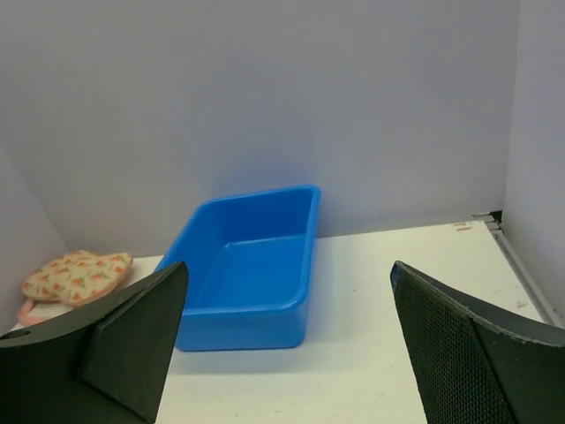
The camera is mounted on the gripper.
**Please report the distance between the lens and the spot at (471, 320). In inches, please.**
3.3

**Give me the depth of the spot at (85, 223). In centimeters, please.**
98.0

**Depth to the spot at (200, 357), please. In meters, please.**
0.615

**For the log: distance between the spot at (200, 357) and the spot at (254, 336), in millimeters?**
123

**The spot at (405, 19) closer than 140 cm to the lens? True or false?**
true

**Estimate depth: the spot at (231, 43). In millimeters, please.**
670

